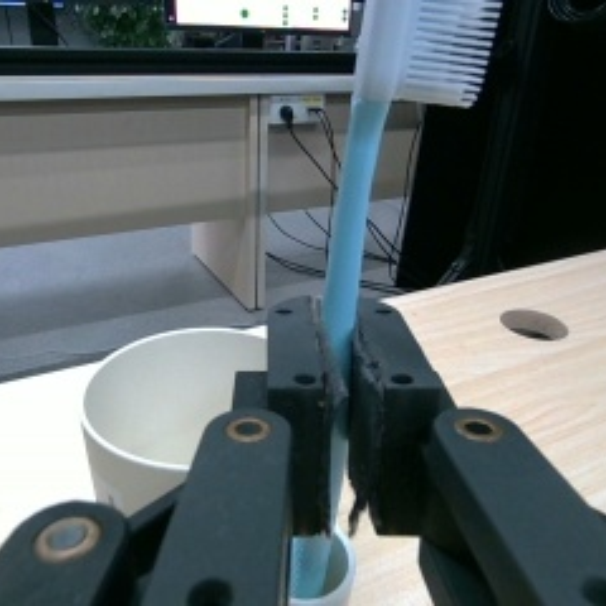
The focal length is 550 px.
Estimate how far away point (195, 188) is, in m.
1.554
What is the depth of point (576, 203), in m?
1.272
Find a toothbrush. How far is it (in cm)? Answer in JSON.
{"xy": [425, 44], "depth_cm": 8.8}
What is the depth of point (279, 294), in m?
1.946
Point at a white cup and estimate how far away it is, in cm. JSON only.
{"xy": [160, 385], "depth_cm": 19.8}
